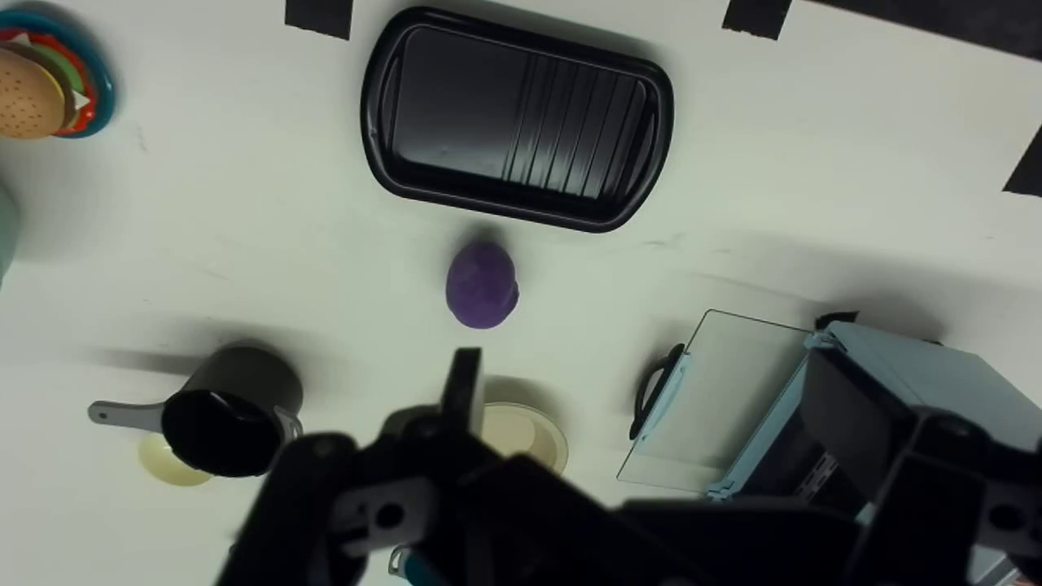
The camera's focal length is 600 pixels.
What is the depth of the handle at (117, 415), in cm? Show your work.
Physical span ≈ 6.7 cm
Edges: (88, 415), (160, 417)
Span in pixels = √((160 − 88)² + (417 − 415)²) = 72 px
Depth = focal length × physical span ÷ span in pixels = 600 × 6.7 ÷ 72 = 55.8 cm
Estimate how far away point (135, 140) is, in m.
0.507
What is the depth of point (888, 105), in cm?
53.1
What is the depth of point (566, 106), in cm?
50.3
